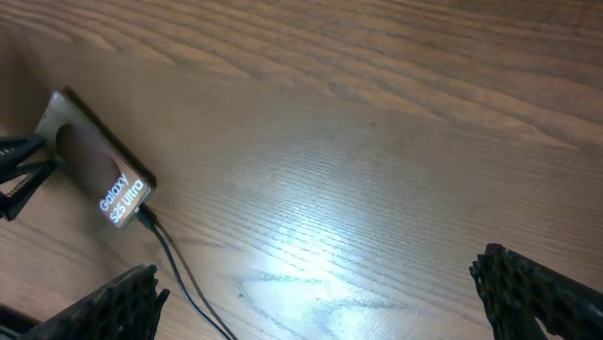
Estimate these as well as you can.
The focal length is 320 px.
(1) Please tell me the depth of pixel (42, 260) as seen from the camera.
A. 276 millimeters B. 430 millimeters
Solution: B
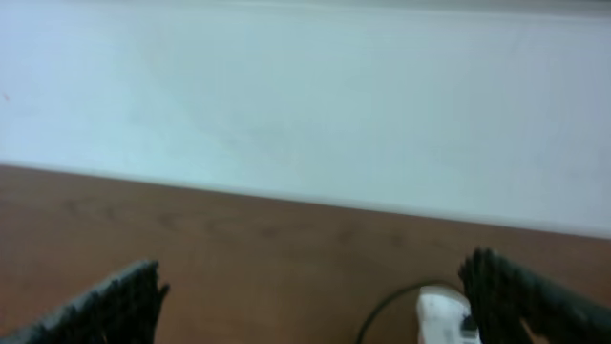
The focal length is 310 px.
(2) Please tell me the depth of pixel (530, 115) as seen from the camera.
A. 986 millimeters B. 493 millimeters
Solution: B
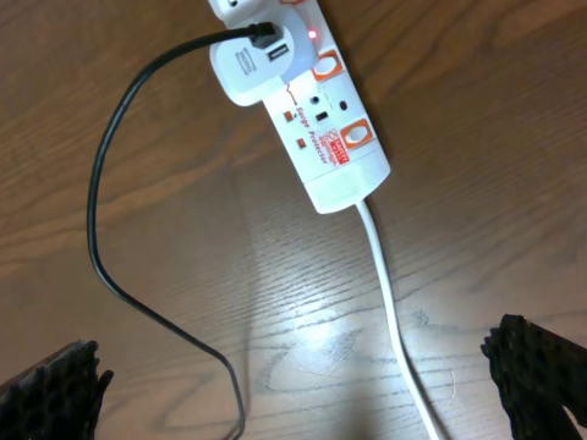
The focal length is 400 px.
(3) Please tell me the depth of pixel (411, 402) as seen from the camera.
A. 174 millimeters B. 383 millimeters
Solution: B
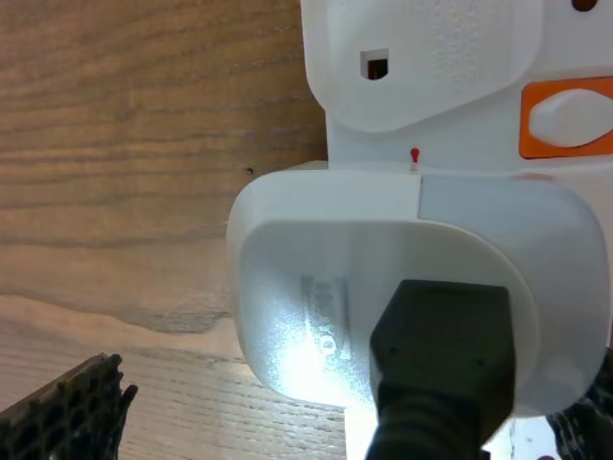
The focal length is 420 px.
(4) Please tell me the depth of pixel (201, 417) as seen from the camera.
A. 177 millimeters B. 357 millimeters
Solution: A
